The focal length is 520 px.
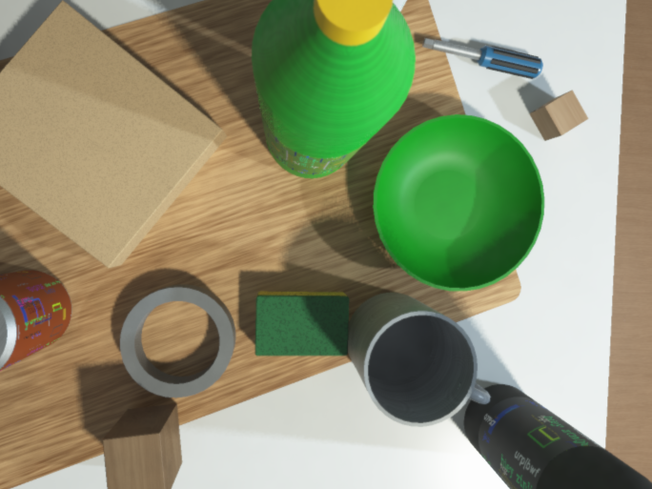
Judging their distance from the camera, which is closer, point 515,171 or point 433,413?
point 433,413

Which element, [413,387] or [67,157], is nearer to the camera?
[67,157]

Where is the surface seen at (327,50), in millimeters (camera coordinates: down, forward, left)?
(-84, 223, -1)

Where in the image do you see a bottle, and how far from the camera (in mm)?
(331,65), 229 mm

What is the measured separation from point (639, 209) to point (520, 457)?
128.7cm

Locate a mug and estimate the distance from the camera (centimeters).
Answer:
[413,359], 52.0 centimeters

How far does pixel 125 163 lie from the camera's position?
0.456 m

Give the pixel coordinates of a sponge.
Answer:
(301, 324)

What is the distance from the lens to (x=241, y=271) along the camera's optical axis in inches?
19.94

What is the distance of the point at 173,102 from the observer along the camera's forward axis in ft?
1.502

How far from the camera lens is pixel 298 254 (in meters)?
0.510

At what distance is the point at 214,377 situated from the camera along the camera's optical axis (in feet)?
1.589

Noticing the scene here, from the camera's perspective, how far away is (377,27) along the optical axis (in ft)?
0.664

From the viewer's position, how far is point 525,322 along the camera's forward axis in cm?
53.3

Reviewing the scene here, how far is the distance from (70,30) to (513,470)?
52.1 cm

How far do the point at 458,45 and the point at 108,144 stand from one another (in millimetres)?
339

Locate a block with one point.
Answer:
(142, 456)

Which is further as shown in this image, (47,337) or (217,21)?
(217,21)

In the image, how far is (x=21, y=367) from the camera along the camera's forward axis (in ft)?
1.618

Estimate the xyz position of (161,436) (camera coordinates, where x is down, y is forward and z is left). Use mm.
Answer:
(159, 440, 136)

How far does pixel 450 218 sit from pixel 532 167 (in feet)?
0.297
